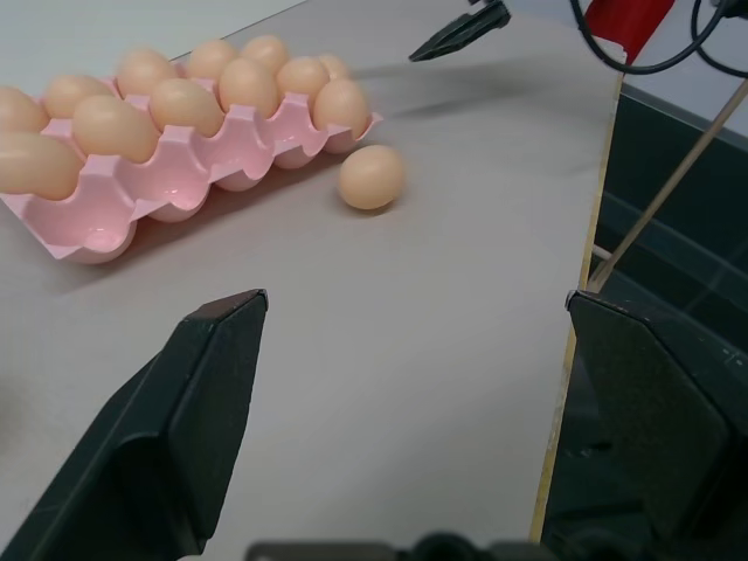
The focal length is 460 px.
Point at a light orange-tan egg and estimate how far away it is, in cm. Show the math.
Pixel: (248, 82)
Edges: (219, 81), (278, 92)
Size in the image = sqrt((278 - 219)**2 + (92 - 81)**2) = 60 px
Actual size ~ 4.0 cm
Depth = focal length * actual size / size in the image = 460 * 4.0 / 60 = 30.7 cm
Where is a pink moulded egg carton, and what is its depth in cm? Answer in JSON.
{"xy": [89, 227], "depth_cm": 23.9}
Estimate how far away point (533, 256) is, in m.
0.299
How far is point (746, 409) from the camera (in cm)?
6.1
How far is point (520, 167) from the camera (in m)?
0.369
